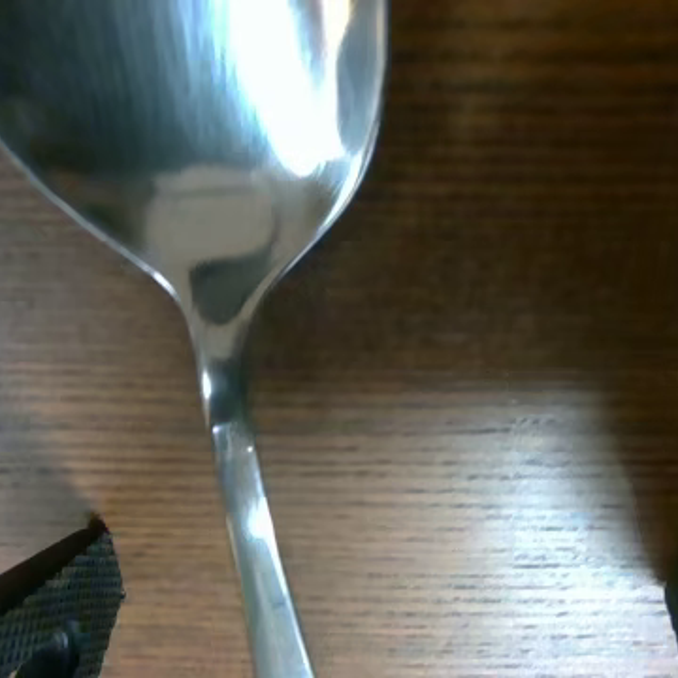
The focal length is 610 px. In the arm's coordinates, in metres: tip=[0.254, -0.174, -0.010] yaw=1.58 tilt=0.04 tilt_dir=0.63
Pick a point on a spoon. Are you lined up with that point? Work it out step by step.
Spoon: at (179, 112)
Where the gripper would land: (384, 555)
Gap right in the picture ≈ -0.020 m
Gap up in the picture ≈ 0.066 m
Picture right, in the arm's axes = (cos(yaw), sin(yaw)) = (cos(1.58), sin(1.58)) = (-0.009, 1.000)
Picture up, in the arm's axes = (-sin(yaw), cos(yaw)) = (-1.000, -0.009)
Move = gap right × picture right + gap up × picture up = -0.020 × (-0.009, 1.000) + 0.066 × (-1.000, -0.009) = (-0.066, -0.021) m
New position = tip + move = (0.254, -0.174) + (-0.066, -0.021) = (0.188, -0.195) m
Length of the move = √((-0.066)² + (-0.021)²) = 0.069 m
Lined up (within 0.02 m)? 0.069 ≥ 0.02, so no
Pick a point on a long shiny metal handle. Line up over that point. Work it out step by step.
Long shiny metal handle: at (275, 639)
Where the gripper would land: (384, 555)
Gap right in the picture ≈ -0.019 m
Gap up in the picture ≈ -0.020 m
Picture right, in the arm's axes = (cos(yaw), sin(yaw)) = (cos(1.58), sin(1.58)) = (-0.009, 1.000)
Picture up, in the arm's axes = (-sin(yaw), cos(yaw)) = (-1.000, -0.009)
Move = gap right × picture right + gap up × picture up = -0.019 × (-0.009, 1.000) + (-0.020) × (-1.000, -0.009) = (0.020, -0.019) m
New position = tip + move = (0.254, -0.174) + (0.020, -0.019) = (0.274, -0.193) m
Length of the move = √(0.020² + (-0.019)²) = 0.028 m
Lined up before moving (within 0.02 m)? 0.028 ≥ 0.02, so no
